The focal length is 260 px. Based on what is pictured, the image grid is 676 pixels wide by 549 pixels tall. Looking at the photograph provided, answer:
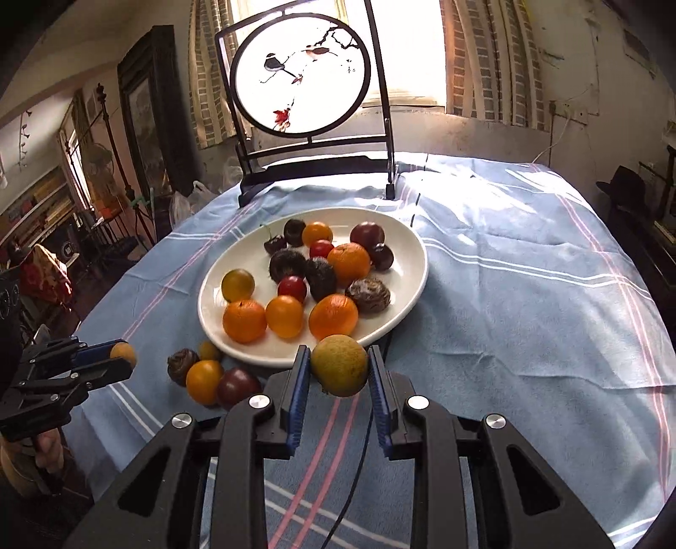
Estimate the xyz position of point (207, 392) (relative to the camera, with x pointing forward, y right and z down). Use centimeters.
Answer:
(18.3, -11.0, 8.7)

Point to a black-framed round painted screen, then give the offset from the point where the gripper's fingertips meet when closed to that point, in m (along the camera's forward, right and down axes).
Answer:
(302, 72), offset (0.262, -0.078, -0.475)

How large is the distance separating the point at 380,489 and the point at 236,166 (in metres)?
1.387

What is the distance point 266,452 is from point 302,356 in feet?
0.166

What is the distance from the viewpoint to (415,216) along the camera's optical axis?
370 millimetres

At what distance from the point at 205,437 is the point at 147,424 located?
20.8cm

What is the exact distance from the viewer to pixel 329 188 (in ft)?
1.770

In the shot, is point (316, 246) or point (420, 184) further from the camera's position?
point (420, 184)

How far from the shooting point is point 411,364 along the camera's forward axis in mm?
200

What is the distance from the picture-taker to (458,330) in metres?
0.209

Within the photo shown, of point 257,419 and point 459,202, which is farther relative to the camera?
point 459,202

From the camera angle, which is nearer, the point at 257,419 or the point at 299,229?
the point at 257,419

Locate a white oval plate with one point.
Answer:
(211, 313)

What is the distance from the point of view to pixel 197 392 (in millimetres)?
183

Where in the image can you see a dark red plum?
(239, 387)

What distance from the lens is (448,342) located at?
0.207 m

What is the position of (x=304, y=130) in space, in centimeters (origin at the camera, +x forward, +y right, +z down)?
(48.1, -7.6, -33.6)

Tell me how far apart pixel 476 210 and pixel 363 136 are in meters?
0.266

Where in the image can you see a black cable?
[362,457]

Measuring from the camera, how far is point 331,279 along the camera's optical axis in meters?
0.245

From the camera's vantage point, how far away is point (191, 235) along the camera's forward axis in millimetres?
472
